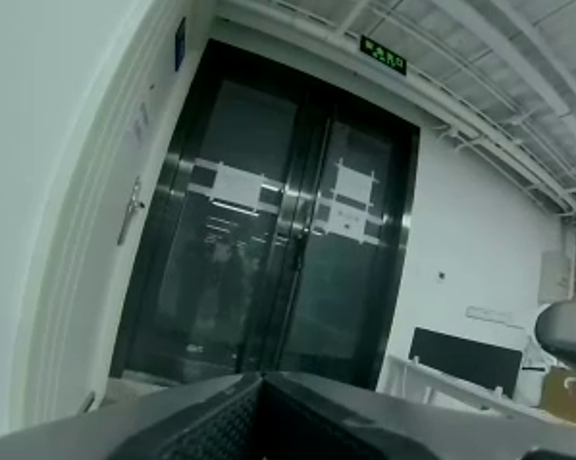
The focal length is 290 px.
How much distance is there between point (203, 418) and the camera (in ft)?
0.230

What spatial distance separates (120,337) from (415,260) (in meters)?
2.235

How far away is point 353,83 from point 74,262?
231.8cm

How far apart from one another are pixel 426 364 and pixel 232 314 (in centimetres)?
136.8

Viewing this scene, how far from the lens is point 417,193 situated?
7.726ft

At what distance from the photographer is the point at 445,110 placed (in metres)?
2.178

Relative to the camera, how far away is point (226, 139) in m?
1.946

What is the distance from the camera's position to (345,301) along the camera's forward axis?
7.116 ft

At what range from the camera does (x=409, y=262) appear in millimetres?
2268

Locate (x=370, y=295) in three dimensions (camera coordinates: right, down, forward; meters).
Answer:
(0.663, 0.520, 2.257)

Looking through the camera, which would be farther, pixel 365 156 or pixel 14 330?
pixel 365 156

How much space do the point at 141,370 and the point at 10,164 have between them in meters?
1.745

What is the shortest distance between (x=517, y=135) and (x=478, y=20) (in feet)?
4.536

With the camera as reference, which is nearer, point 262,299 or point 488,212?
point 262,299

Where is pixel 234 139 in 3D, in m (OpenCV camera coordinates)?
(-0.374, -0.642, 1.964)

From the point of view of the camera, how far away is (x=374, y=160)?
2.374 meters

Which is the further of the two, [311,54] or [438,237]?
[438,237]

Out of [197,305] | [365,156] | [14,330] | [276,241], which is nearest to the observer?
[14,330]

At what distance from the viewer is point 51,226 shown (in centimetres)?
43.5

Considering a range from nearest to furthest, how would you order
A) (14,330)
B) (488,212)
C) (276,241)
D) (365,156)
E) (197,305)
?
(14,330) → (197,305) → (276,241) → (365,156) → (488,212)

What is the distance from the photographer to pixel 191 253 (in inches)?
70.90

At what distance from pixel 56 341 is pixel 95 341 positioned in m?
0.579

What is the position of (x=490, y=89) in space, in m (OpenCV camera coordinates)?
(1.565, -1.067, 1.889)
